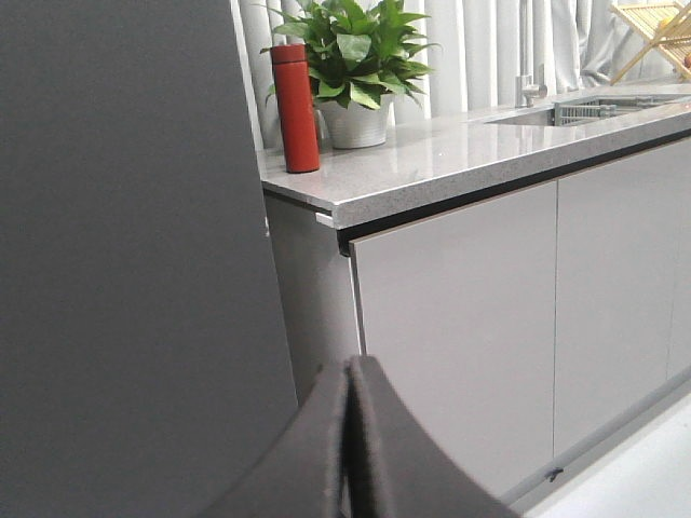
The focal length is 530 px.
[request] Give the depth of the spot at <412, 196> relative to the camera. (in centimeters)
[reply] 86.0 cm
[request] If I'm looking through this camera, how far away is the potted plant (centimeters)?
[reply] 109.3 cm
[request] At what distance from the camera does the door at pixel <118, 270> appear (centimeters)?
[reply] 56.3 cm
